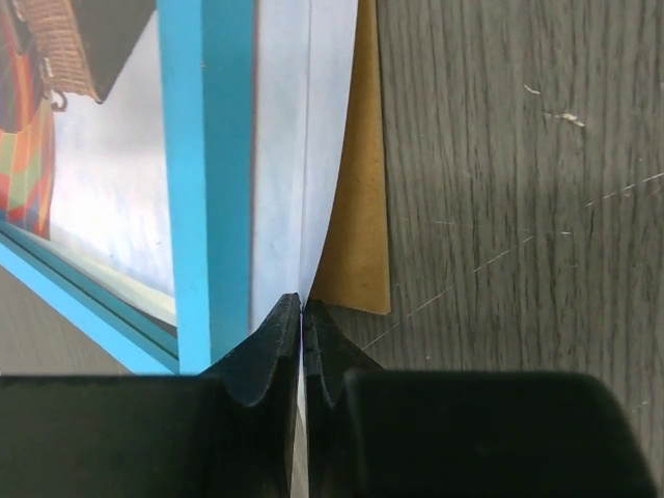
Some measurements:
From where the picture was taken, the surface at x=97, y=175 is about 22.3 centimetres away.
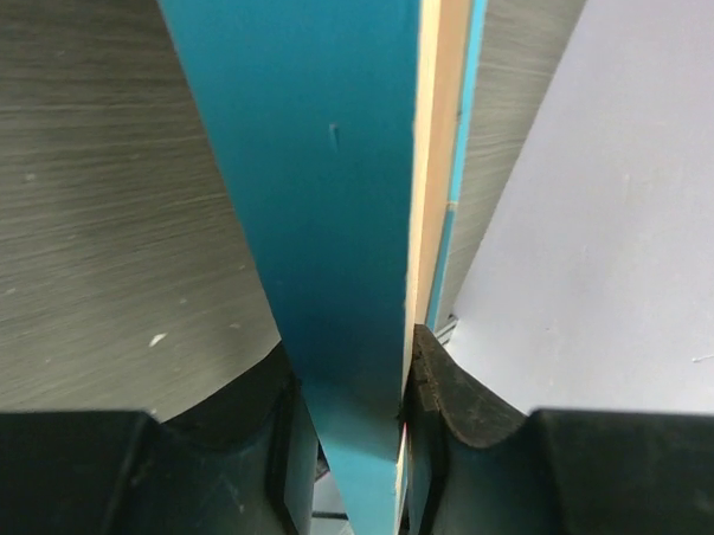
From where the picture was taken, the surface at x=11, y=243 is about 21.2 centimetres away.
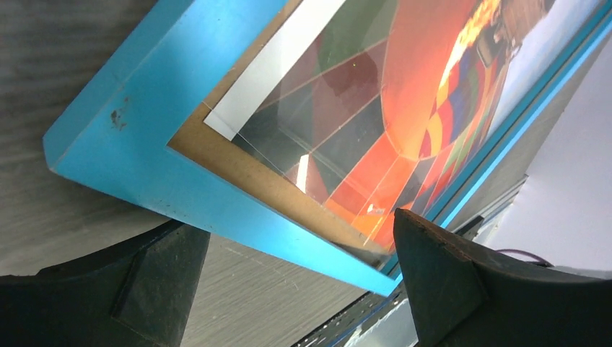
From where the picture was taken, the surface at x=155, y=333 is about 9.7 centimetres away.
